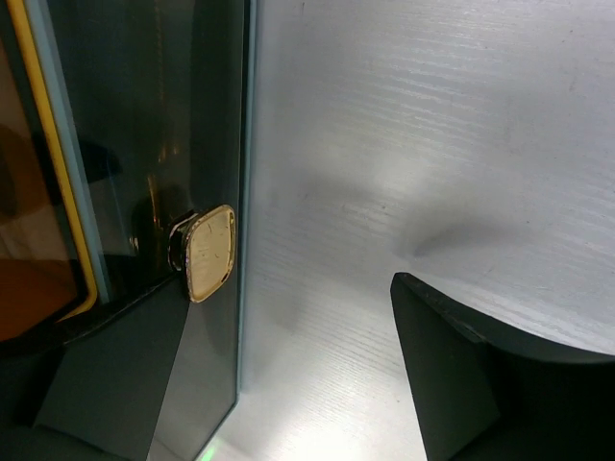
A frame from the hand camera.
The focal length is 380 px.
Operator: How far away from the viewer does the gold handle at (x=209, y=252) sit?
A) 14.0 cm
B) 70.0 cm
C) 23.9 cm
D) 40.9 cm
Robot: A)
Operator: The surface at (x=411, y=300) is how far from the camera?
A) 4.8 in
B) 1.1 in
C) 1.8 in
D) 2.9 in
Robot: A)
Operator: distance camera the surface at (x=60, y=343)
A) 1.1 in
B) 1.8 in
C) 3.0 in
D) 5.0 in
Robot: C)
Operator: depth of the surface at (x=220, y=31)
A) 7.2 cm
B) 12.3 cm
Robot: B)
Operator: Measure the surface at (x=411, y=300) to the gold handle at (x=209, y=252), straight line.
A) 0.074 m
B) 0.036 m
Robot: A)
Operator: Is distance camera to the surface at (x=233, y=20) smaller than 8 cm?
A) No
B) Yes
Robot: A)
